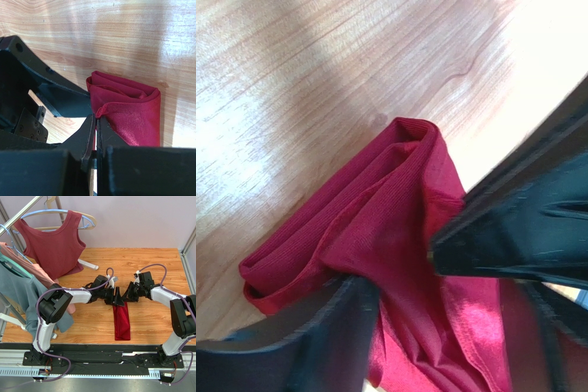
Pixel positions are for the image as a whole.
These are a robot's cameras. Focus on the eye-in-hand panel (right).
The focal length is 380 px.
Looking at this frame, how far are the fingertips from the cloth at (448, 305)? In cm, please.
Around 2.1cm, I'd say.
